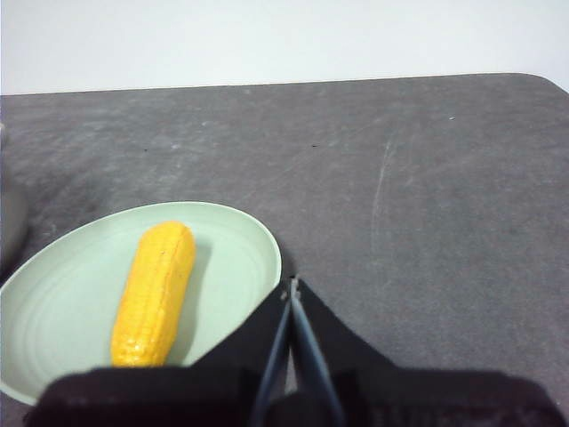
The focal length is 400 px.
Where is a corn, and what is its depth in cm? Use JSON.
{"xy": [156, 294], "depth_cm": 25.2}
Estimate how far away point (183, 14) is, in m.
0.70
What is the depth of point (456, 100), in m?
0.61
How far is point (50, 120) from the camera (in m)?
0.66
